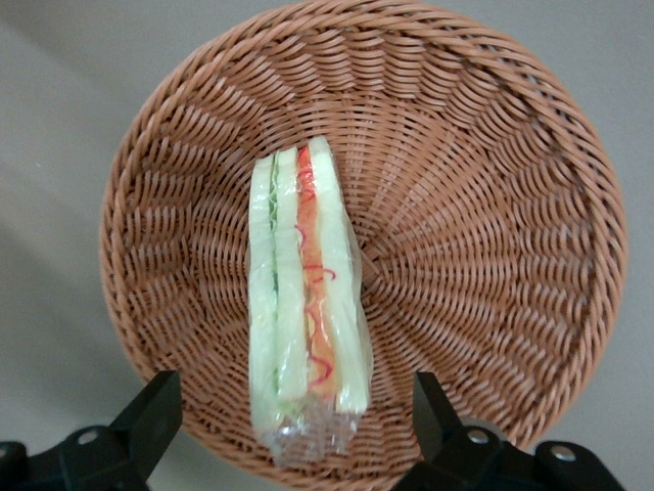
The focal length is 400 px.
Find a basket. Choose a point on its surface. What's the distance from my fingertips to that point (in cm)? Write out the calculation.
Where the fingertips would meet: at (300, 377), depth ≈ 16.3 cm
Basket: at (482, 193), depth ≈ 24.3 cm
Ahead = object depth − fingertip depth = 24.3 − 16.3 = 8.0 cm
Right of the fingertips ≈ 10.6 cm
Down from the fingertips ≈ -8.7 cm
Distance = √(ahead² + right² + down²) = √(8.0² + 10.6² + (-8.7)²) = 15.9 cm
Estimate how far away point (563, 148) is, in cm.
19.7
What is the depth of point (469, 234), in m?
0.250
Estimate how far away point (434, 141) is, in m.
0.240
